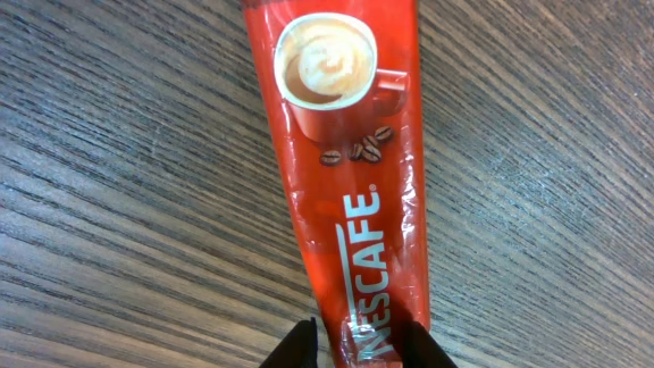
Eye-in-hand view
[request] What's the minimum gripper opening that fits around the cup?
A. 4.0 cm B. 1.8 cm
[reply] B. 1.8 cm
[request] Guess how far the cup is from the lens.
A. 11.5 cm B. 3.9 cm C. 6.7 cm D. 2.3 cm
[reply] C. 6.7 cm
[request] Report the point-to-point distance between the packet near (334, 47) and the cup near (336, 123).
A. 1.3 cm B. 2.5 cm
[reply] A. 1.3 cm
